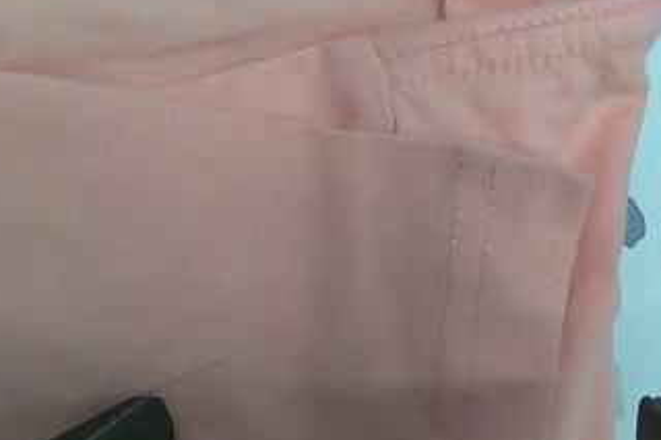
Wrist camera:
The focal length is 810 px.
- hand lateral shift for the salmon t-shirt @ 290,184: Left by 0.8 inches
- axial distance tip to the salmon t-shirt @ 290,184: 1.3 inches
